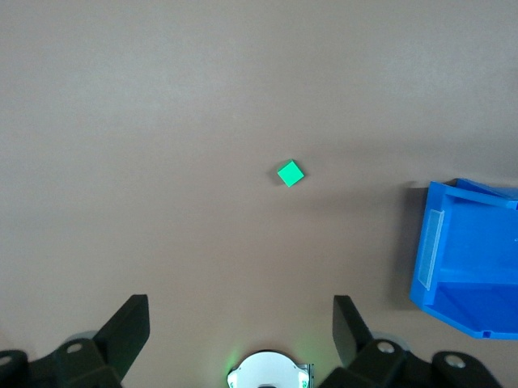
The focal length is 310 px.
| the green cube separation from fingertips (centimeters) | 41.9 |
